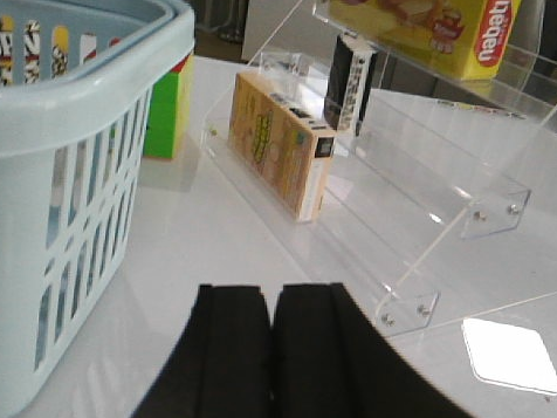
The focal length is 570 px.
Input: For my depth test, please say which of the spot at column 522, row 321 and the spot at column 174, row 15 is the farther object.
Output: the spot at column 522, row 321
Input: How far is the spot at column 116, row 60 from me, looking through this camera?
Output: 9.1 inches
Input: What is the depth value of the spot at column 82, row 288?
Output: 12.8 inches
